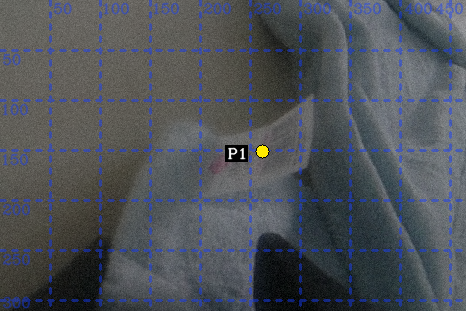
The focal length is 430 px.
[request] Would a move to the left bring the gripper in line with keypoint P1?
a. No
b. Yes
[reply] a.
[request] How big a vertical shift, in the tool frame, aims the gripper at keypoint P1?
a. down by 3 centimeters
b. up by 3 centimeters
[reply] b.
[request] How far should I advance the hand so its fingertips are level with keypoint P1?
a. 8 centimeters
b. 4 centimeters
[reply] b.
